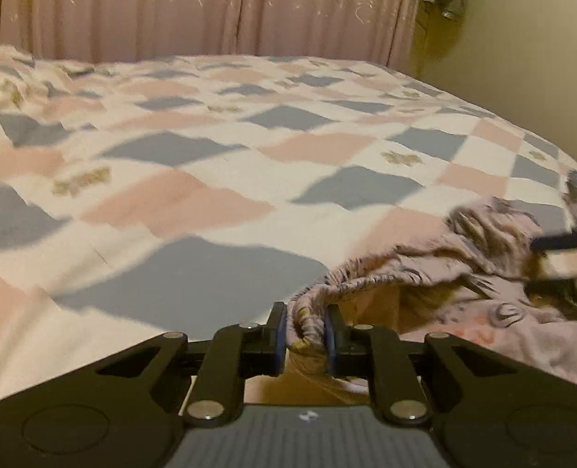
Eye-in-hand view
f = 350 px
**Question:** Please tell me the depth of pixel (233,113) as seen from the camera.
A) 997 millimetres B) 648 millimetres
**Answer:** B) 648 millimetres

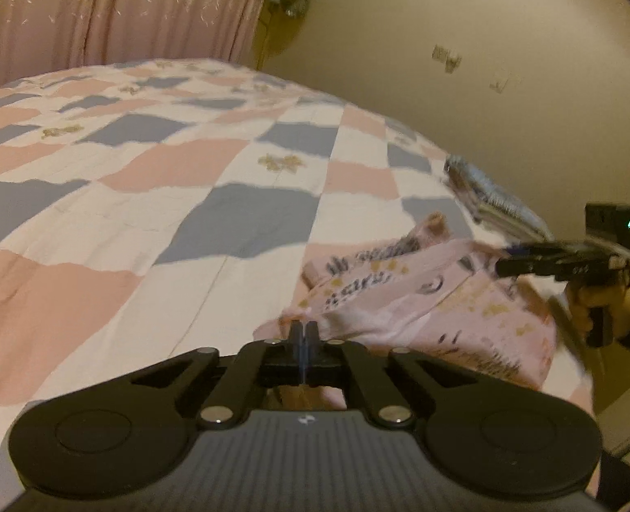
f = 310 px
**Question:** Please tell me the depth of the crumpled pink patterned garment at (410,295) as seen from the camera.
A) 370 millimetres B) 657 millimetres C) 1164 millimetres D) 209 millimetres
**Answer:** D) 209 millimetres

